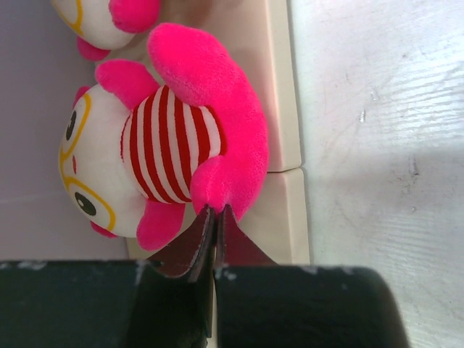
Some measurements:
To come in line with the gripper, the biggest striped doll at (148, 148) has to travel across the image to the right.
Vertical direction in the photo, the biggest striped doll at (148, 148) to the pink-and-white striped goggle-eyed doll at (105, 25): up.
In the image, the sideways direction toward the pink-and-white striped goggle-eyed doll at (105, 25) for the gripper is left.
